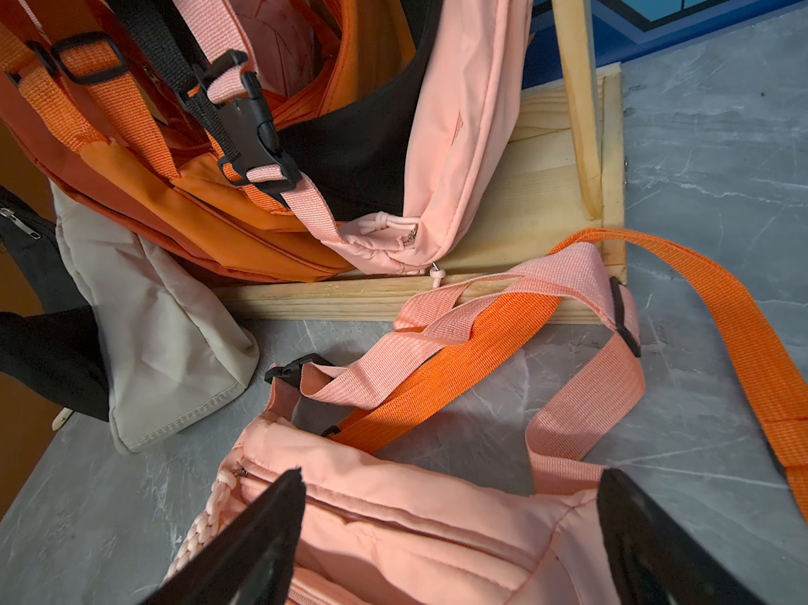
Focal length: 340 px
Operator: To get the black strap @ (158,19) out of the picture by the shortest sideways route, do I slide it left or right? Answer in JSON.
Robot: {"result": "left"}
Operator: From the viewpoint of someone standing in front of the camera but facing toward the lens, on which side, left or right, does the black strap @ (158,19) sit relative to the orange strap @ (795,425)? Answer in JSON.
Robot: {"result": "right"}
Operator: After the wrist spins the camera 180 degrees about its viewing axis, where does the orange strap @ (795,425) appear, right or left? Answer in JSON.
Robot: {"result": "left"}
